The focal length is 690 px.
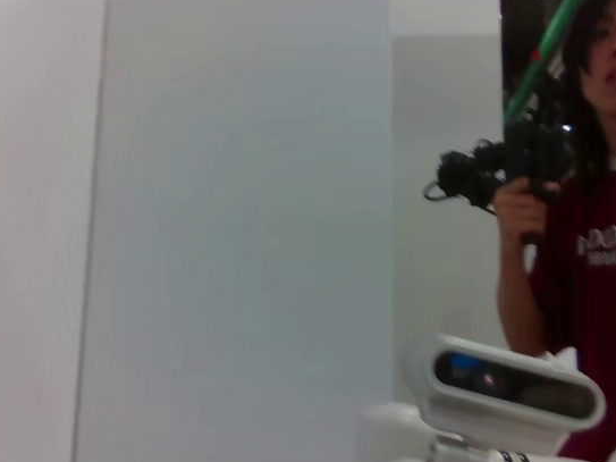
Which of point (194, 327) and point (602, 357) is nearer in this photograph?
point (194, 327)

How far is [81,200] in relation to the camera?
877 millimetres

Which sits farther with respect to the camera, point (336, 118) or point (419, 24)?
point (419, 24)

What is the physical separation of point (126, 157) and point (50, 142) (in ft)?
0.441

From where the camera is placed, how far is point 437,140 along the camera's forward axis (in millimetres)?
2068

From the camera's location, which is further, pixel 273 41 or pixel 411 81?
pixel 411 81

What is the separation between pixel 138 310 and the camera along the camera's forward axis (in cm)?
86.5

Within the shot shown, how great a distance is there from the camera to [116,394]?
33.09 inches

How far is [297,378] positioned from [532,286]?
1.730 feet

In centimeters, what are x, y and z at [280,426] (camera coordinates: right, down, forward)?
(-3.3, 23.4, 82.4)

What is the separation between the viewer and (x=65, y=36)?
84.5 centimetres

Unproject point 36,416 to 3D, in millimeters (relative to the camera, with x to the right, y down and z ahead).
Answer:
(-291, 199, 744)

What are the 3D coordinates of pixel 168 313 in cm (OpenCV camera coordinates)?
(-17.4, 10.4, 86.2)

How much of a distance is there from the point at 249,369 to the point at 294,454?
0.114 metres

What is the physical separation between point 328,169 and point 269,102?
0.123 metres

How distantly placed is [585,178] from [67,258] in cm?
81.3

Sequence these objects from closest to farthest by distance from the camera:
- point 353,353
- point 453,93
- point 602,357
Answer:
point 353,353 → point 602,357 → point 453,93

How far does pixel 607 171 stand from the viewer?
3.652ft

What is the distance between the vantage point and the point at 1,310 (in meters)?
0.680

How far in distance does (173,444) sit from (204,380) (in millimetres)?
82

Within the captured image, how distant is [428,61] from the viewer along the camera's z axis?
2138 millimetres

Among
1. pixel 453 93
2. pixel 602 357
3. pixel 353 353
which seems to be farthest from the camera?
pixel 453 93

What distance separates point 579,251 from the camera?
3.685ft
